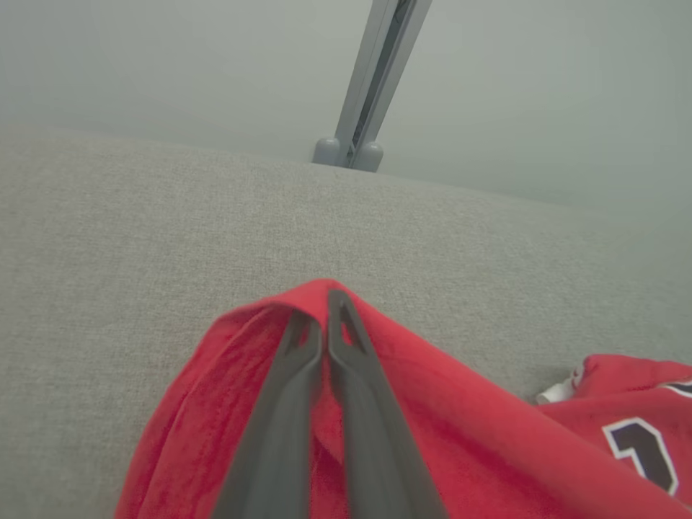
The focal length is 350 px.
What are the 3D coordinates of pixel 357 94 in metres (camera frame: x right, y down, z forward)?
(0.017, -0.242, 0.512)

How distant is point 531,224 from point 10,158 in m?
0.41

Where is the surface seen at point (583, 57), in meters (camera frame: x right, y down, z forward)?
(0.330, -0.281, 0.484)

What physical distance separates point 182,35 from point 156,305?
407 mm

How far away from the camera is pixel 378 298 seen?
212 mm

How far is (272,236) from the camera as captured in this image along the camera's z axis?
0.23m

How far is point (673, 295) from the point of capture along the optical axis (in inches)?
12.40

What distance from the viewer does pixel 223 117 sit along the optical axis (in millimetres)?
516

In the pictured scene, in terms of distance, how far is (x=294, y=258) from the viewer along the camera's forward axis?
21.7 centimetres

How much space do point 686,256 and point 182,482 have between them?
1.657ft

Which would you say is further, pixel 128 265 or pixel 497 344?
pixel 497 344

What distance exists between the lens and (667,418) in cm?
15.4

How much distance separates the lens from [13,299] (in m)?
0.15

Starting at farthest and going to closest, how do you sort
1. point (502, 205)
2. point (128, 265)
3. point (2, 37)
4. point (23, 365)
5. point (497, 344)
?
point (2, 37) → point (502, 205) → point (497, 344) → point (128, 265) → point (23, 365)

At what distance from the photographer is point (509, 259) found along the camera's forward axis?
276 mm

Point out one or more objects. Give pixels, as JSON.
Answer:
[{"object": "jersey", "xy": [446, 424]}]

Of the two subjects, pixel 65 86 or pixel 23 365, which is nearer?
pixel 23 365

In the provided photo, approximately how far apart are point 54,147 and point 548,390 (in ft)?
1.15
